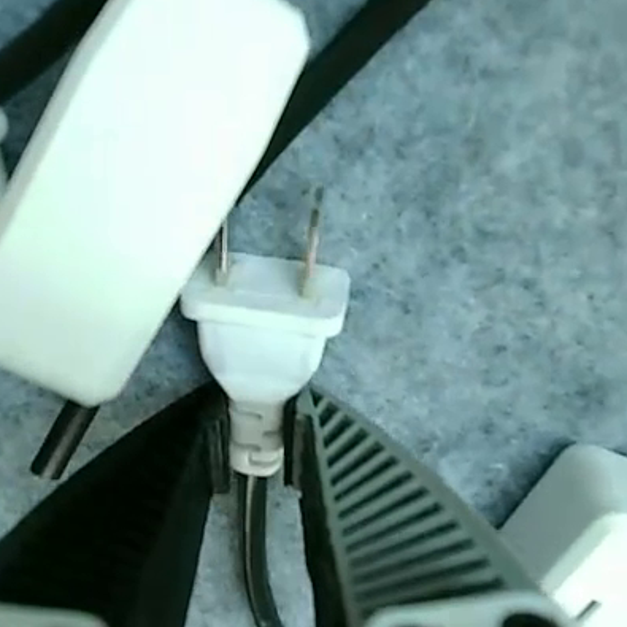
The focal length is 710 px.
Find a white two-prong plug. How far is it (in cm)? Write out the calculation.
Pixel: (265, 315)
Edges: (208, 367), (341, 325)
Apparent size = sqrt((341 - 208)**2 + (367 - 325)**2) = 139 px
Physical size ~ 2.1 cm
Distance = focal length * physical size / apparent size = 710 * 2.1 / 139 = 10.7 cm
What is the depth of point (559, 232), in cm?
10.0
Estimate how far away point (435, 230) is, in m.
0.101
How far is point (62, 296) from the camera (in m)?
0.072
